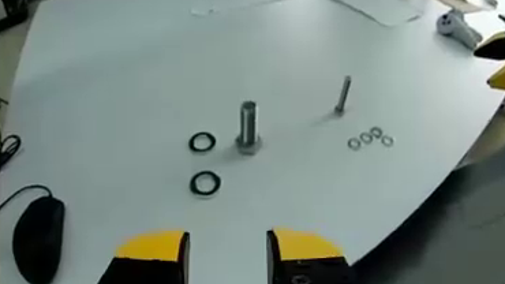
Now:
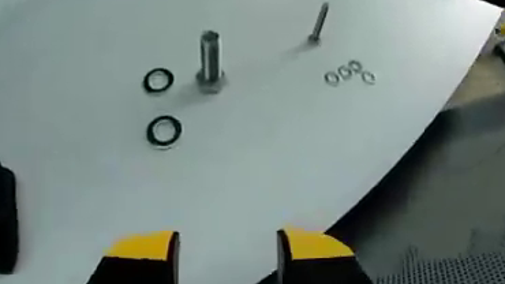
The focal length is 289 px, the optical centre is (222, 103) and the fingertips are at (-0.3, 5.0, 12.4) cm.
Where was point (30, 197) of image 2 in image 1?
[76, 225]
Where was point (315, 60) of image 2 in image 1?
[340, 128]
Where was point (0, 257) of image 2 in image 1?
[40, 273]
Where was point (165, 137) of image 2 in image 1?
[206, 188]
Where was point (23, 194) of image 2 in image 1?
[70, 222]
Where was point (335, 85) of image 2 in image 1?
[356, 149]
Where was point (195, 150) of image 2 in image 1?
[232, 202]
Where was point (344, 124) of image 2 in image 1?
[363, 182]
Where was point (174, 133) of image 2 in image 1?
[214, 185]
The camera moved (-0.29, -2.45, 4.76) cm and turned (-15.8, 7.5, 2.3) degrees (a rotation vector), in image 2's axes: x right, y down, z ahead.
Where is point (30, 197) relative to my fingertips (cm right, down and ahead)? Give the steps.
Match in image 1: (76, 225)
Lens distortion: too large to triangulate
Estimated depth ≈ 23.8 cm
Right of the camera ≈ -19.8 cm
Down from the camera ≈ 9.6 cm
From the fingertips = (right, down, depth) − fingertips = (-19.8, 9.6, 23.8) − (-0.3, 5.0, 12.4) = (-19.5, 4.6, 11.4) cm
Would the fingertips close on that exact spot? no
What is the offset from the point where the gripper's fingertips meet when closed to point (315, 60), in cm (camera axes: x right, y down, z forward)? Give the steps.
Match in image 1: (340, 128)
Lens distortion: too large to triangulate
Estimated depth ≈ 33.9 cm
Right of the camera ≈ 11.4 cm
Down from the camera ≈ -5.2 cm
From the fingertips = (right, down, depth) − fingertips = (11.4, -5.2, 33.9) − (-0.3, 5.0, 12.4) = (11.7, -10.2, 21.5) cm
Would the fingertips close on that exact spot? no
